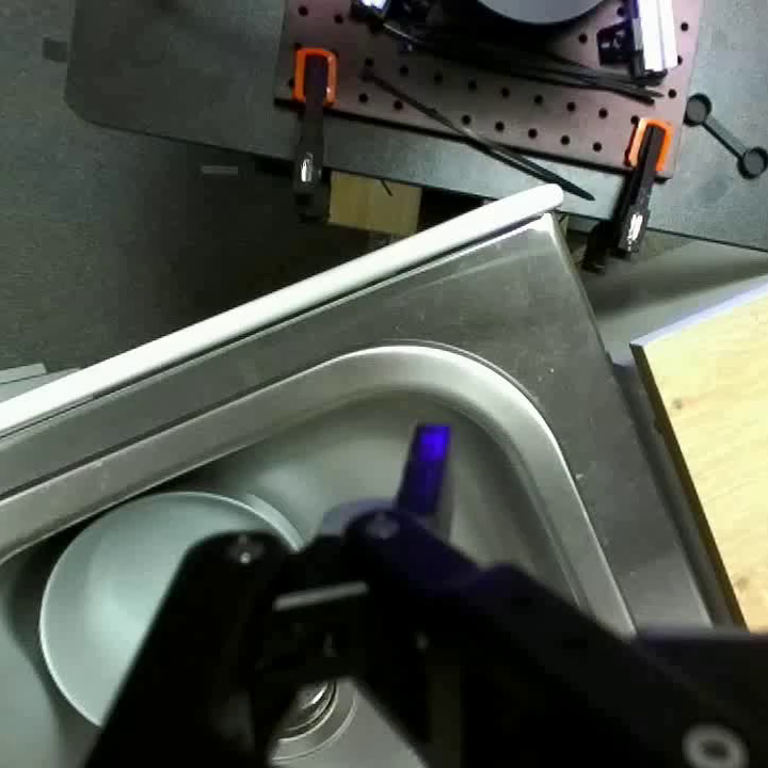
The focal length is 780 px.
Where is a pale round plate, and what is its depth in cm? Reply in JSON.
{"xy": [112, 574], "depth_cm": 56.2}
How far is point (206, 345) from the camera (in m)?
0.379
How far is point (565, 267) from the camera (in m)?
0.461
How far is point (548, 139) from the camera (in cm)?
60.4
